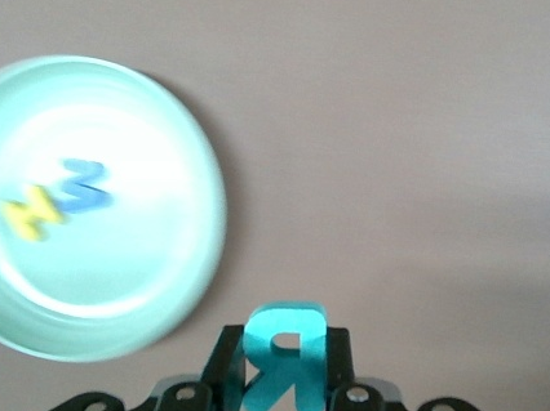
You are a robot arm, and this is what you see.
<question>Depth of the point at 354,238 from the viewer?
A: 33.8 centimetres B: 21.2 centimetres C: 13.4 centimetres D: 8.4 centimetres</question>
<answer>A</answer>
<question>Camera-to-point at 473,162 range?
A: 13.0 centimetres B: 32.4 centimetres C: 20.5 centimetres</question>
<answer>B</answer>
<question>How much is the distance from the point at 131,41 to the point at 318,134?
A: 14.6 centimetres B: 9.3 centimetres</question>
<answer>A</answer>
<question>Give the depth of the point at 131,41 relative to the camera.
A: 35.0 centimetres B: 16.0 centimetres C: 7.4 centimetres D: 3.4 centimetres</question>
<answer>A</answer>
